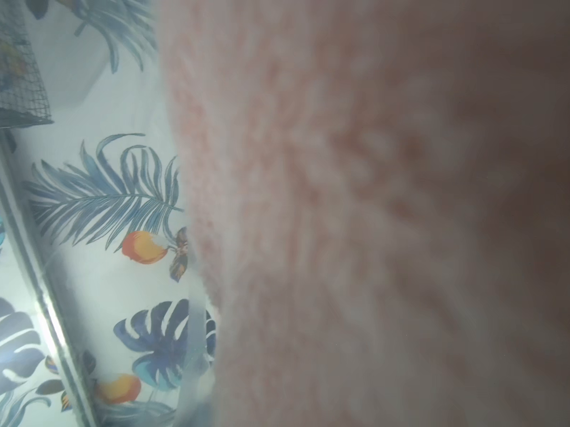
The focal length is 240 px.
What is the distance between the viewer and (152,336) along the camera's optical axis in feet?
1.709

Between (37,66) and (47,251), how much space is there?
0.982ft

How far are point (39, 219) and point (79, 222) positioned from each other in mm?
60

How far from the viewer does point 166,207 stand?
484 millimetres

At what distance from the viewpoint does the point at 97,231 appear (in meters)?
0.449

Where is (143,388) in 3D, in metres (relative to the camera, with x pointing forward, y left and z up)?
(0.536, 0.325, -0.374)

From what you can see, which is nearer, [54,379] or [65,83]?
[65,83]

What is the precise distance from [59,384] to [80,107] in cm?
51.4

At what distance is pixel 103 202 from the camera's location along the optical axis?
44.4cm

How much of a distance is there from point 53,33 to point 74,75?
2.45 inches

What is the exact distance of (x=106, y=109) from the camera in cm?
42.1

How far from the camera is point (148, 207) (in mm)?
473

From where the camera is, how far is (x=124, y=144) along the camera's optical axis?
0.439 m

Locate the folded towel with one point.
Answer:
(347, 222)

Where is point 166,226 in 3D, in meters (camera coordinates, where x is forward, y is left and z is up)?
(0.491, 0.248, -0.026)

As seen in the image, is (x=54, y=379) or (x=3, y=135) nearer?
(x=3, y=135)

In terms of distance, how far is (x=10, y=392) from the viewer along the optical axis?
0.444 metres

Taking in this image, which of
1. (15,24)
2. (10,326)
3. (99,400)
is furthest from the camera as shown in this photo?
(99,400)
